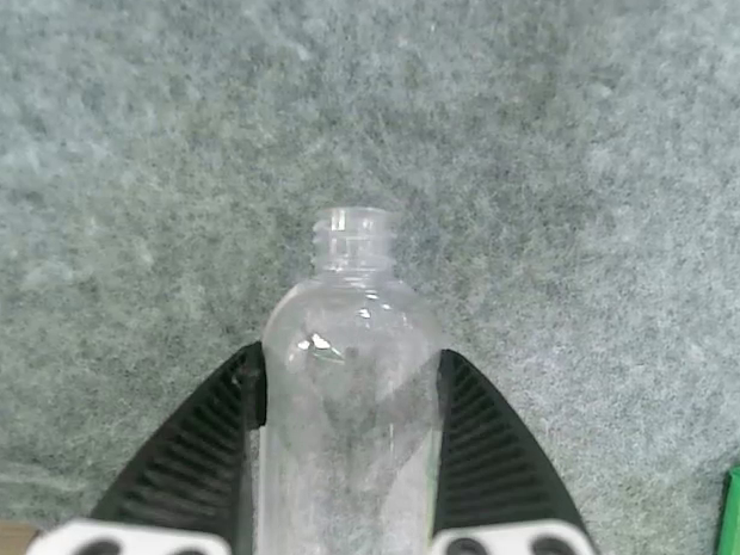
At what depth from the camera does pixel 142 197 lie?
0.142 metres

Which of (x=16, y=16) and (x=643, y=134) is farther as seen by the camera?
(x=643, y=134)

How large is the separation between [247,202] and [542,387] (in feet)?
0.376

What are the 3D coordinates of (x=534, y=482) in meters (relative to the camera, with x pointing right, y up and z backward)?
(0.027, -0.034, -0.089)

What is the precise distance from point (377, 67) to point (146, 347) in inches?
3.95

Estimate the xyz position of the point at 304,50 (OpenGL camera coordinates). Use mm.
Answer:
(-17, 59, -142)

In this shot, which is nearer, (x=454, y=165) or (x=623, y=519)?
(x=454, y=165)

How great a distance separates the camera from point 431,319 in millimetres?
168

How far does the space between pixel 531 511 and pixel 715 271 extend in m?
0.144

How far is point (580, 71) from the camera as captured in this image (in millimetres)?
158

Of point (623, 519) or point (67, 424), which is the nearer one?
point (67, 424)

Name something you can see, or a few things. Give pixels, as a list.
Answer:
- clear bottle (352, 290)

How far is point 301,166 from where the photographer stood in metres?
0.148

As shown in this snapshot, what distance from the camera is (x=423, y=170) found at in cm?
15.6

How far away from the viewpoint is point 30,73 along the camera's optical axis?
0.429ft

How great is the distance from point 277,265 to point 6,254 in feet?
0.223

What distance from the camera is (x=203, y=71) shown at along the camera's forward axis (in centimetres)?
13.8

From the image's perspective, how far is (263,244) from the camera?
15.1 centimetres
